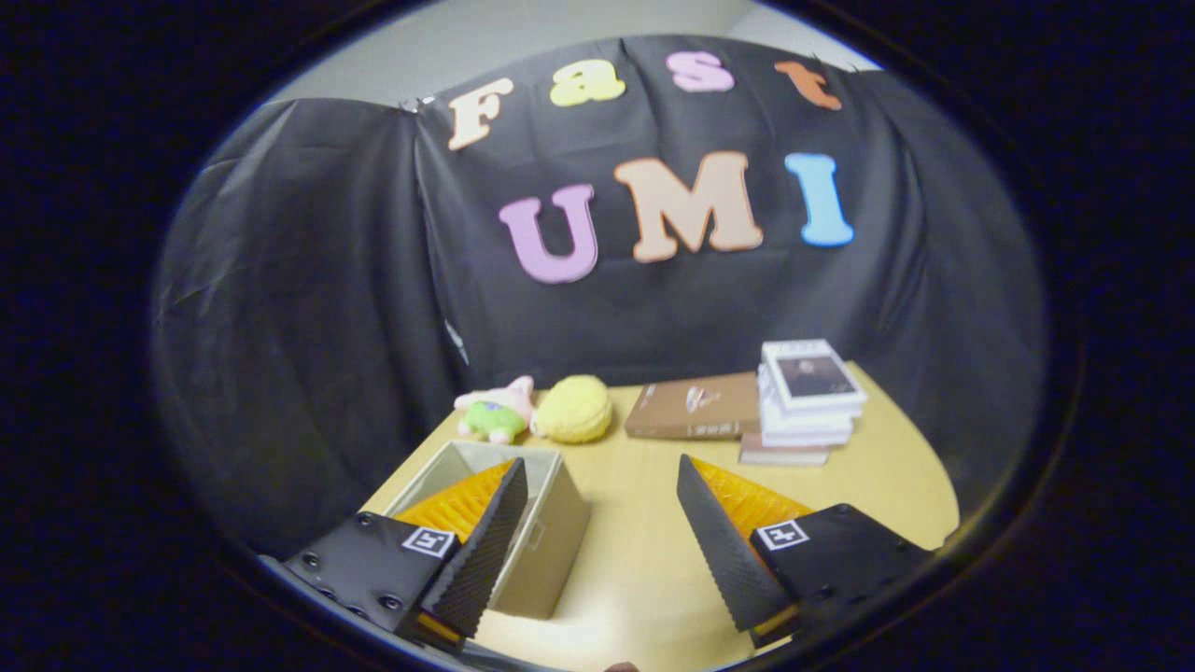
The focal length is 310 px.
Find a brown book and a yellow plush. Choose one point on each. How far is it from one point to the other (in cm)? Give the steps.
Brown book: pixel (695, 407), depth ≈ 60.1 cm
Yellow plush: pixel (574, 413), depth ≈ 59.9 cm
Offset across the image ≈ 24.6 cm
Depth offset = 60.1 - 59.9 = 0.2 cm
Distance = √(offset across the image² + depth offset²) = √(24.6² + 0.2²) = 24.6 cm
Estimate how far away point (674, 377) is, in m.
1.005
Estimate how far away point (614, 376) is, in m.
1.054
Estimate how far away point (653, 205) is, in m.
0.784
